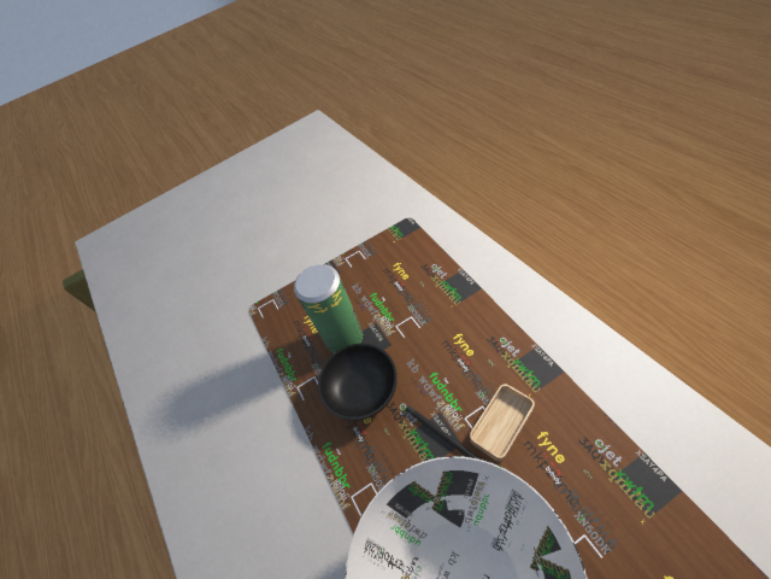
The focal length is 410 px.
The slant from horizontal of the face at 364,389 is 0 deg.
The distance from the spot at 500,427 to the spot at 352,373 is 19.1 centimetres.
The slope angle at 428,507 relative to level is 52 deg.
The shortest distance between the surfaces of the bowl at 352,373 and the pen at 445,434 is 2.2 centimetres.
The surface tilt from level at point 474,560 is 0 deg.
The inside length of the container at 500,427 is 7.3 centimetres.
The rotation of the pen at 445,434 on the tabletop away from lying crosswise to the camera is 40 deg.
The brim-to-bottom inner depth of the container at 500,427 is 1.4 centimetres.
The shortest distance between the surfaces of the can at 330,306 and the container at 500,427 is 18.1 centimetres.
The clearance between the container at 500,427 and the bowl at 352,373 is 9.5 centimetres.
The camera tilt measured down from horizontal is 53 deg.
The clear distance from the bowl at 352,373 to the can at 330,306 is 0.5 centimetres.
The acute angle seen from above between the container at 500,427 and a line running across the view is 52 deg.
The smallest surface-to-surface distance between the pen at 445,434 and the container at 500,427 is 0.8 centimetres.
